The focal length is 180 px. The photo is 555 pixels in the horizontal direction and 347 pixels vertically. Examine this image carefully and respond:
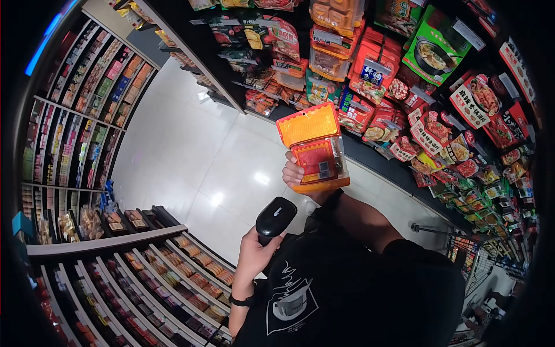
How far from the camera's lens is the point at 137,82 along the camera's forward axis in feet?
5.959

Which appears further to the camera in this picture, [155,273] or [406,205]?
[406,205]

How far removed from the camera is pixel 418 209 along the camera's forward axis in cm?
131.0

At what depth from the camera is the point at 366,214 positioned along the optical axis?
42.7 centimetres

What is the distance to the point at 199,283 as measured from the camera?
3.731 feet

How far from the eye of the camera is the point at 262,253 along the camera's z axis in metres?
0.355

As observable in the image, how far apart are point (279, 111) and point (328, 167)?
1300mm

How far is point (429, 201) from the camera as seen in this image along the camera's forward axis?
1235 millimetres

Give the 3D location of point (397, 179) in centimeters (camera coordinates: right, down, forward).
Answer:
(111.1, 5.1, 136.2)

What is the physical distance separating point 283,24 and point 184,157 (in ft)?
5.793

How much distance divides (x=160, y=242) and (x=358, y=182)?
1908 millimetres

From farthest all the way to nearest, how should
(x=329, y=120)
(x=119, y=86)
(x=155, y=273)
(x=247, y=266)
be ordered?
(x=119, y=86), (x=155, y=273), (x=329, y=120), (x=247, y=266)

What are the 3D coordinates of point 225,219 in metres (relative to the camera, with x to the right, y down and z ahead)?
(-0.542, 0.482, 1.788)

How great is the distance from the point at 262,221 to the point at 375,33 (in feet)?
2.872

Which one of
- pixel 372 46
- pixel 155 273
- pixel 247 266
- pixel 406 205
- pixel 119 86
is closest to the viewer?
pixel 247 266

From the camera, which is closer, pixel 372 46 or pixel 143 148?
pixel 372 46

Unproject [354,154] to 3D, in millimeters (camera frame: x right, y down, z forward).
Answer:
(676, -173, 1439)

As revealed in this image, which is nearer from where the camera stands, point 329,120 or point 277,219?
point 277,219

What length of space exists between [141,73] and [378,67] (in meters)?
2.984

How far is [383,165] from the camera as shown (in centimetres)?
139.4

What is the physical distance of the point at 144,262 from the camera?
3.020ft

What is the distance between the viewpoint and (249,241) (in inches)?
14.35

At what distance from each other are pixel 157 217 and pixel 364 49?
7.335ft
